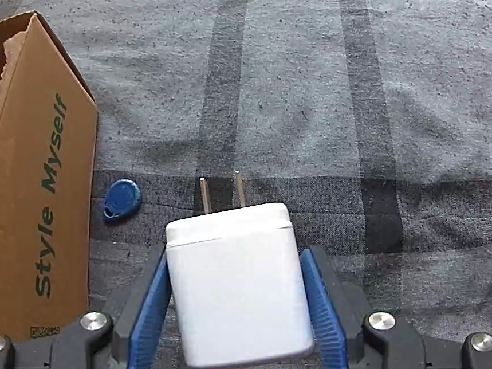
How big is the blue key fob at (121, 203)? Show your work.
True size: about 3.1 cm
Endpoints: (121, 179), (121, 222)
Size in the image = 222 - 179 = 43 px
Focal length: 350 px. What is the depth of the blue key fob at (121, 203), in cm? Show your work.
Distance = focal length * true size / size in the image = 350 * 3.1 / 43 = 25.2 cm
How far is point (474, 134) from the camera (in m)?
0.235
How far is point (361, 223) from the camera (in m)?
0.219
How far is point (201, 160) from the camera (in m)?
0.251
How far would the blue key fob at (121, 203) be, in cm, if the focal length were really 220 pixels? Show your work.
Distance = focal length * true size / size in the image = 220 * 3.1 / 43 = 15.9 cm
